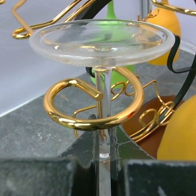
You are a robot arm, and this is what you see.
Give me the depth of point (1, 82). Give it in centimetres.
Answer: 56 cm.
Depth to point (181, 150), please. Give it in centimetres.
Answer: 18 cm.
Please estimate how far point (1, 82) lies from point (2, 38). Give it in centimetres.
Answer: 12 cm.
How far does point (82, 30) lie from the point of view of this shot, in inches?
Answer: 5 in.
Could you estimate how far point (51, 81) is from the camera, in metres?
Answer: 0.64 m.
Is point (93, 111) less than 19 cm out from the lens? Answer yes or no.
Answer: No.
